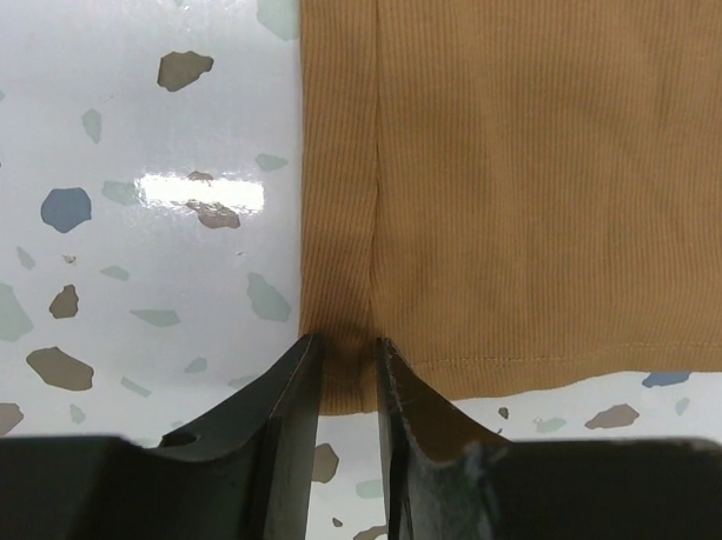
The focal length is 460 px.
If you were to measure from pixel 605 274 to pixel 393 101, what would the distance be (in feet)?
0.289

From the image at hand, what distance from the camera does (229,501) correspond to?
0.050 m

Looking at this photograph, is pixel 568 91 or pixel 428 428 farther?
pixel 568 91

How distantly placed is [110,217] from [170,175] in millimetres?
23

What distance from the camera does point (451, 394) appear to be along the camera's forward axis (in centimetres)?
16.3

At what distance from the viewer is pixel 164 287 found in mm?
145

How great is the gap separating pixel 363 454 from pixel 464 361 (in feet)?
0.185

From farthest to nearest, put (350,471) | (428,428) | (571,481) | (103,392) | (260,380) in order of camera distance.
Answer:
(350,471)
(103,392)
(260,380)
(428,428)
(571,481)

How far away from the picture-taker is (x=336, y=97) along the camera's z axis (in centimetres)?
12.4

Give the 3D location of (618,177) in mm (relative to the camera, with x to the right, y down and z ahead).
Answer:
(77, -28, 135)

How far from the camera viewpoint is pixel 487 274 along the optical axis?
14.5 centimetres

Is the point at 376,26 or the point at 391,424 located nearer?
the point at 391,424

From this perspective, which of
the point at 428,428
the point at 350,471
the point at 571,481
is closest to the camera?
the point at 571,481

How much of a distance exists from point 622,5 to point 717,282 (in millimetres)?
96

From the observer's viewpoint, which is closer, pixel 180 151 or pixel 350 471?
pixel 180 151

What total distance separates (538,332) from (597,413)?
51 millimetres

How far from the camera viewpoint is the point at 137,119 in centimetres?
12.5

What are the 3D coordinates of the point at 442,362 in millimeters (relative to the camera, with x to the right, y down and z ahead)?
(28, 32, 158)

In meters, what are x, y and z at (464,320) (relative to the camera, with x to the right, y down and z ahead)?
(0.035, 0.017, 0.152)

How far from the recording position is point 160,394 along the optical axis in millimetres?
161

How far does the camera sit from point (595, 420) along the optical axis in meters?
0.176

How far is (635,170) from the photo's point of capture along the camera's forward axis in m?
0.134

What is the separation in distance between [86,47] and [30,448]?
11.8 cm
